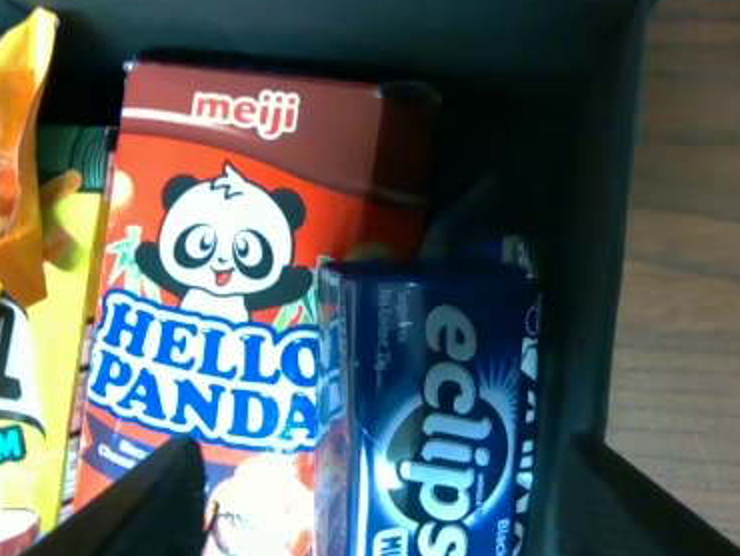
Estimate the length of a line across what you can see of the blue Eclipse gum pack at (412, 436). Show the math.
True size ≈ 3.9 cm
Endpoints: (323, 434), (531, 439)
Size in the image = sqrt((531 - 323)^2 + (439 - 434)^2) = 208 px
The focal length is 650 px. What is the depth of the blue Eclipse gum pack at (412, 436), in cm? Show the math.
Depth = focal length * true size / size in the image = 650 * 3.9 / 208 = 12.2 cm
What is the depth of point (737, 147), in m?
0.168
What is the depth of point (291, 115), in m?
0.135
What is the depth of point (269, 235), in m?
0.135
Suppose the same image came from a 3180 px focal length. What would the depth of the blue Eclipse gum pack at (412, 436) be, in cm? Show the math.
Depth = focal length * true size / size in the image = 3180 * 3.9 / 208 = 59.6 cm
